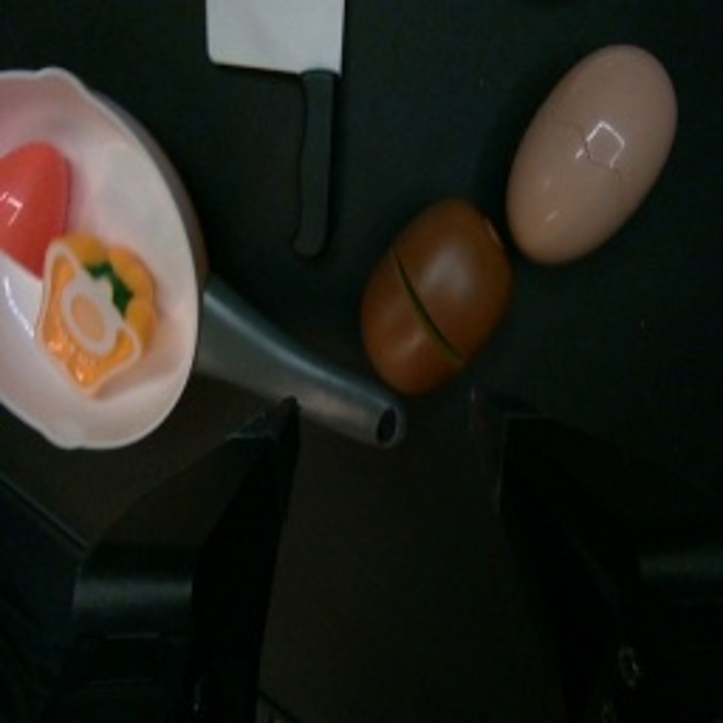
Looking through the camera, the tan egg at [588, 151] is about 0.136 m away.
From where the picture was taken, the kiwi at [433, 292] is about 0.155 m away.
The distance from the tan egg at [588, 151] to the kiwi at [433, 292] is 0.058 m.
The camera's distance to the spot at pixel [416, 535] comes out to 0.220 m.
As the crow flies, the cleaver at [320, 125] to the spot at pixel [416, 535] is 0.148 m.
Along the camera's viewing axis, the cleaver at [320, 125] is 0.165 m out.
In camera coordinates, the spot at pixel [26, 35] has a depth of 0.178 m.
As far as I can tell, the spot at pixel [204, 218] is 0.190 m from the camera.
